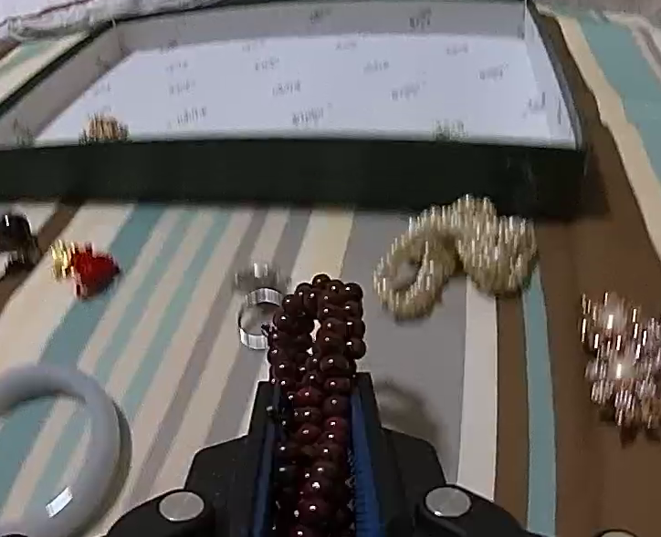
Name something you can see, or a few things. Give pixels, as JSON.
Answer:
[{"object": "dark red bead bracelet", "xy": [314, 439]}, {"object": "silver ring", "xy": [257, 299]}, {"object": "pearl strand", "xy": [460, 253]}, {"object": "white bangle", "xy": [33, 458]}]

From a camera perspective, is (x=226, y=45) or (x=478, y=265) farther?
(x=226, y=45)

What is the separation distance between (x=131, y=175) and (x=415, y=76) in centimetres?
18.1

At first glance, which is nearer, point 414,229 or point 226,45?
point 414,229

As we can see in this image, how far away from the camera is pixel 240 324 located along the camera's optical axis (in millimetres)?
192

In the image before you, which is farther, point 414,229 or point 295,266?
point 295,266

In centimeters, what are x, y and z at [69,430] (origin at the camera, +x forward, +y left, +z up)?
(16.3, 8.5, -5.4)

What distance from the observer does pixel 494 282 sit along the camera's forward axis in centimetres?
18.7

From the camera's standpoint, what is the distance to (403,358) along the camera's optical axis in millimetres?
174

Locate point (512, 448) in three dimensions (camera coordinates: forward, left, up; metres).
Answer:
(0.146, -0.051, -0.050)

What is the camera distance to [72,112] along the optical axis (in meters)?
0.350

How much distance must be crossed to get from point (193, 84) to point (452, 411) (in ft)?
0.941

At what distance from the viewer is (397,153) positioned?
0.692 feet

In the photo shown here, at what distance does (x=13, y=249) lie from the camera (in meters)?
0.239

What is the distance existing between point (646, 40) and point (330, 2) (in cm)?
24.1

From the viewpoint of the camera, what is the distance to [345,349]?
119 mm

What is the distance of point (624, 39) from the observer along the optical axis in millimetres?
354
